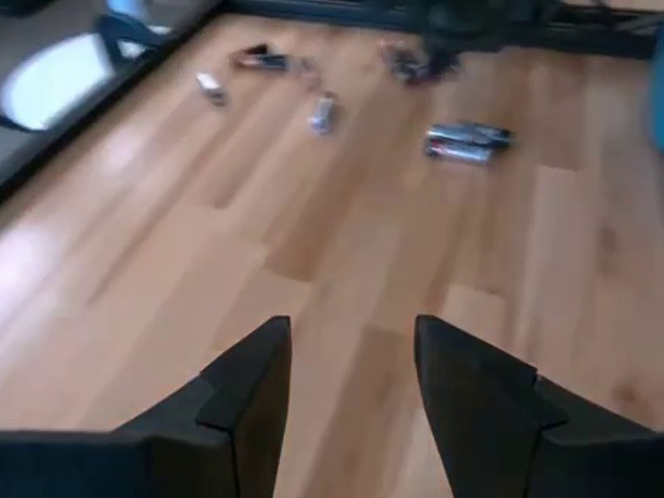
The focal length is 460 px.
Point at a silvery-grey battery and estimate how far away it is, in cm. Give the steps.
Location: (449, 149)
Opposite edges: (425, 145), (490, 156)
Size in pixels = √((490 − 425)² + (156 − 145)²) = 66 px
Real size ≈ 5.4 cm
Distance = focal length × real size / size in pixels = 460 × 5.4 / 66 = 37.6 cm
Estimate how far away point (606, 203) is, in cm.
34.6
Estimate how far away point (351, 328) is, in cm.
29.1
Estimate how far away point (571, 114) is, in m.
0.42
